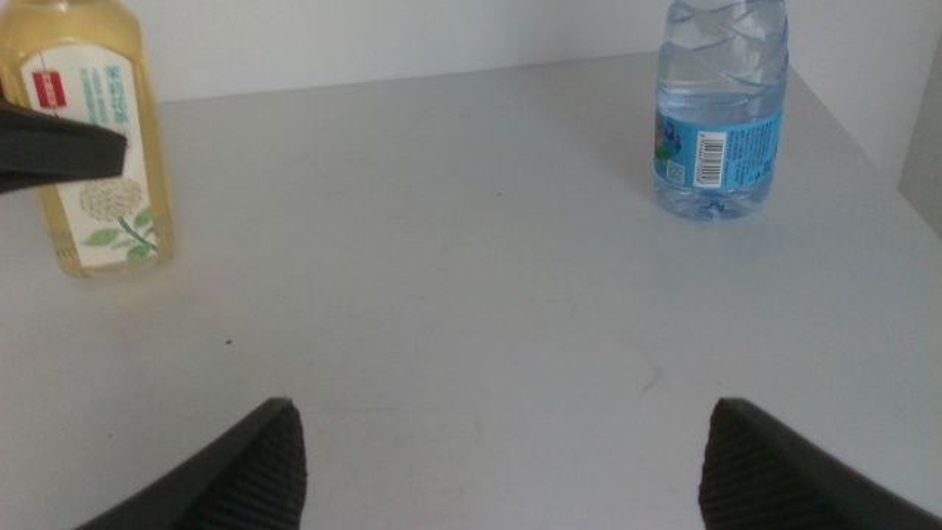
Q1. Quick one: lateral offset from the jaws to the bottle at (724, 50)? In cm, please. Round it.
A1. 12 right

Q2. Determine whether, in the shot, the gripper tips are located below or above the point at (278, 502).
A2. above

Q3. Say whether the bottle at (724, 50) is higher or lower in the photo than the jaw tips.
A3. higher

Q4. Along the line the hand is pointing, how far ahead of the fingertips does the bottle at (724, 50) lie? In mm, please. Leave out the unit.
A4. 241

